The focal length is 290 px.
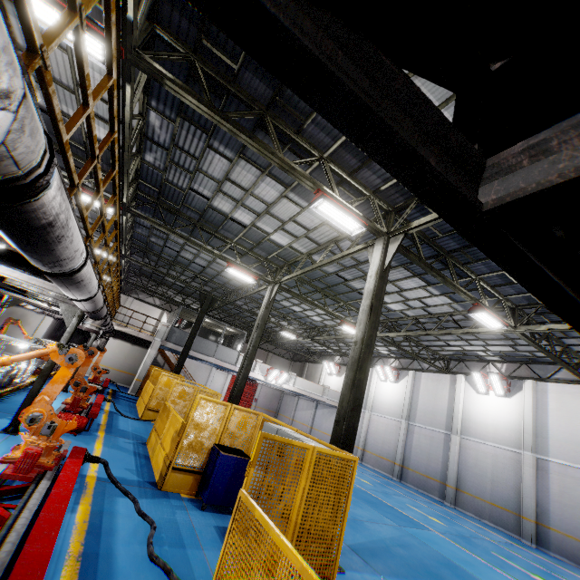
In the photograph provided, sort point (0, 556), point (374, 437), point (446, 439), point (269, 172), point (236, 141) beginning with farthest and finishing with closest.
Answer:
point (374, 437), point (446, 439), point (269, 172), point (236, 141), point (0, 556)

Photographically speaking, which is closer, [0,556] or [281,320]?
[0,556]

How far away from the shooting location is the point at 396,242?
8.35m

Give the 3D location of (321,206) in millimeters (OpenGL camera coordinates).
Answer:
(834, 2237, -7738)

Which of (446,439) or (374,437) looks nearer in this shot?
(446,439)

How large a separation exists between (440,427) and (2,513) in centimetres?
2245

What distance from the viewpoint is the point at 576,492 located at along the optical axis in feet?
44.8

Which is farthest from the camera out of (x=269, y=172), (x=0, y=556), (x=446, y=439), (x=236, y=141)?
(x=446, y=439)

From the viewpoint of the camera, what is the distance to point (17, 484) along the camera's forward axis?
17.2ft

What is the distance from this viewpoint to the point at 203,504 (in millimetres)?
6582

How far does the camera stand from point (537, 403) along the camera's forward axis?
53.2ft

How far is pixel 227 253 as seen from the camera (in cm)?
1623

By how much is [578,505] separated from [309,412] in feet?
74.7

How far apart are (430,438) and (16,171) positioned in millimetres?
24540

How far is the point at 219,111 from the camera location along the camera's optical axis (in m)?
6.59

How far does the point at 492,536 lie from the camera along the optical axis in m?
13.4

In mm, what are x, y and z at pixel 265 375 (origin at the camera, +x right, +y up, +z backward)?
(-2224, -7641, -25875)

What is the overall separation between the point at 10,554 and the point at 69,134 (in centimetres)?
454

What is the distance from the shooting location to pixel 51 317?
21.8 metres

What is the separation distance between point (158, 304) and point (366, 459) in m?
26.5

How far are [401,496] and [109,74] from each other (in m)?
20.3

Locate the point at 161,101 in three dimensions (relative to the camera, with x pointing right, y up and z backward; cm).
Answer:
(-358, 524, -809)

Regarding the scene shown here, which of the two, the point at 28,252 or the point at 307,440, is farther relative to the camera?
the point at 307,440
